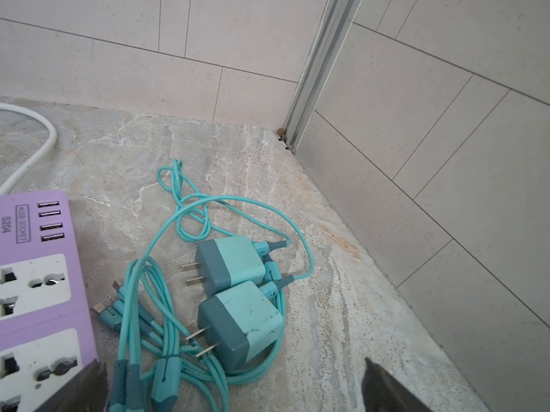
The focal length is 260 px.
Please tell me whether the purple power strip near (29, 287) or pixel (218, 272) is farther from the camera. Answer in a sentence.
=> Of the pair the purple power strip near (29, 287) and pixel (218, 272), the one farther out is pixel (218, 272).
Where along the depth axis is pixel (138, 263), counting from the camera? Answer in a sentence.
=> The distance between the lens and pixel (138, 263) is 15.3 cm.
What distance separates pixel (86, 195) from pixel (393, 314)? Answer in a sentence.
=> The distance from pixel (86, 195) to pixel (393, 314) is 30.8 cm.
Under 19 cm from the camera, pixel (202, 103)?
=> Nope.
